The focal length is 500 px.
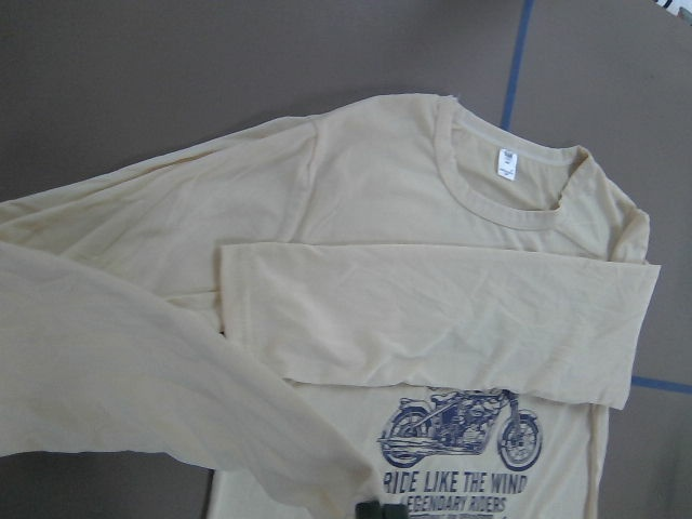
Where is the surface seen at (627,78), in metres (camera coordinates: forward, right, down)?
(0.523, 0.293, -0.192)

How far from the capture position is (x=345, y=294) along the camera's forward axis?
1.255ft

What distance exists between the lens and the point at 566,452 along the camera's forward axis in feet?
1.59

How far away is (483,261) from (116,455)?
317 mm

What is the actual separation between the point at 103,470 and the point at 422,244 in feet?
0.91

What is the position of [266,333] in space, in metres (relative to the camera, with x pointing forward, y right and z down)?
(0.357, -0.057, 0.050)

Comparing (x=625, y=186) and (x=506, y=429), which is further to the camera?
(x=625, y=186)

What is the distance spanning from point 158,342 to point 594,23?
1.679 ft

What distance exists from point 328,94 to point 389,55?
65 mm

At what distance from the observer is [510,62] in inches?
17.90

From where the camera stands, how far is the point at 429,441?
0.42 metres

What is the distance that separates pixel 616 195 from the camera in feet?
1.69

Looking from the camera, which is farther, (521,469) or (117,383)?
(521,469)

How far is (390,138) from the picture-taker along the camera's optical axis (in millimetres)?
400

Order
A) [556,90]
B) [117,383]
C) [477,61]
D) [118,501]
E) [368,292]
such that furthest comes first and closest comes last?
[556,90]
[477,61]
[368,292]
[118,501]
[117,383]

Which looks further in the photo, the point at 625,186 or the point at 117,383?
the point at 625,186

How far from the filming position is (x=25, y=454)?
297mm

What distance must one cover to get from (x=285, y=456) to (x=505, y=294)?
0.969 feet

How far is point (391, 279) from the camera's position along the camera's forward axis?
1.314ft

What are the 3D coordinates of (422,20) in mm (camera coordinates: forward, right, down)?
(414, 62, -200)

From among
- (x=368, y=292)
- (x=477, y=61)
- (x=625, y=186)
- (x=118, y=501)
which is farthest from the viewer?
(x=625, y=186)

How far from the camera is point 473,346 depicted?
0.43 meters

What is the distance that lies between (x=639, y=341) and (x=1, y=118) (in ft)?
1.95
